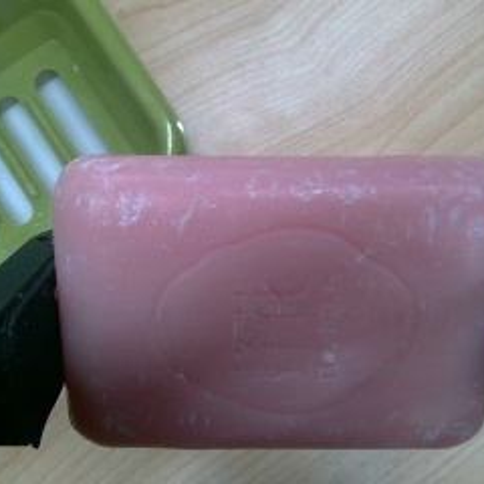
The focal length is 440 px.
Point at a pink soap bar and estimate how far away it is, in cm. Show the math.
Pixel: (285, 285)
Edge pixels: (286, 158), (286, 446)
Span in the image = 446 − 158 = 288 px
True span ≈ 4.9 cm
Distance from the camera = focal length × true span / span in the image = 440 × 4.9 / 288 = 7.5 cm
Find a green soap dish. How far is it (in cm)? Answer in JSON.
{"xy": [3, 85], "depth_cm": 15.9}
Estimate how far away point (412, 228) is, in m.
0.067
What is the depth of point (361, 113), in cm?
16.9
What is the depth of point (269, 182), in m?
0.066
